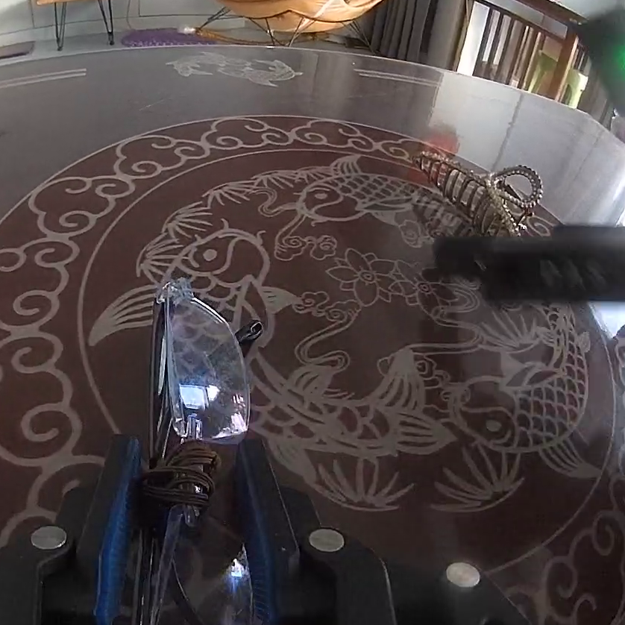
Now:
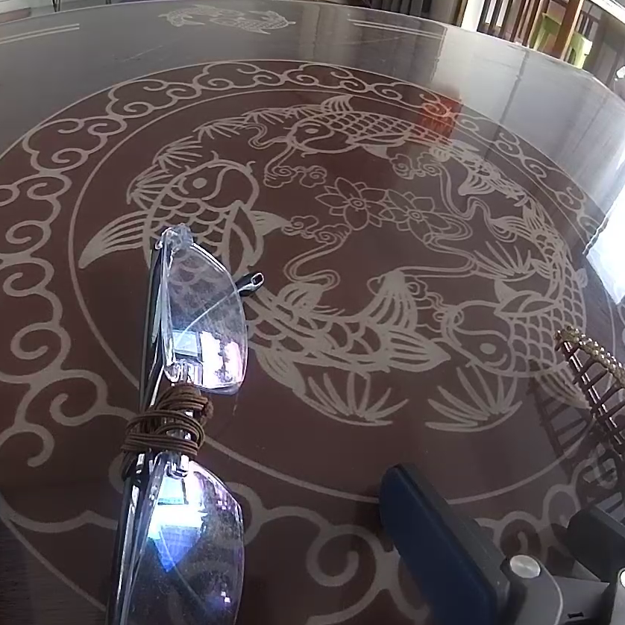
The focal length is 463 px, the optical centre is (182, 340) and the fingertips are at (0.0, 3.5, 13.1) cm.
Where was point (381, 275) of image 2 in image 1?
[390, 355]
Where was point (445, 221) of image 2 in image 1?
[453, 293]
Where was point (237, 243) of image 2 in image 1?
[248, 322]
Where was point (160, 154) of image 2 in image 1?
[170, 221]
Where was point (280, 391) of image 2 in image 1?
[291, 479]
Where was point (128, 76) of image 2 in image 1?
[136, 131]
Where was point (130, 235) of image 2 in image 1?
[141, 311]
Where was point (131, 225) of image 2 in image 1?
[141, 300]
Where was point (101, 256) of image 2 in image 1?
[111, 333]
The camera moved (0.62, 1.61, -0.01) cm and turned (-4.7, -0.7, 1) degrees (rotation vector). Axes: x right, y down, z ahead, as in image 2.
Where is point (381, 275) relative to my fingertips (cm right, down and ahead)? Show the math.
Match in image 1: (390, 355)
Lens distortion: too large to triangulate
Depth ≈ 17.1 cm
Right of the camera ≈ 7.9 cm
Down from the camera ≈ -2.6 cm
From the fingertips = (right, down, depth) − fingertips = (7.9, -2.6, 17.1) − (0.0, 3.5, 13.1) = (7.9, -6.1, 4.0) cm
Would the fingertips close on that exact spot? no
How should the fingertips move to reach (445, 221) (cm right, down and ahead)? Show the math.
Match in image 1: (453, 293)
Lens distortion: too large to triangulate
Depth ≈ 19.2 cm
Right of the camera ≈ 12.7 cm
Down from the camera ≈ -5.7 cm
From the fingertips = (right, down, depth) − fingertips = (12.7, -5.7, 19.2) − (0.0, 3.5, 13.1) = (12.7, -9.2, 6.1) cm
Would the fingertips close on that exact spot? no
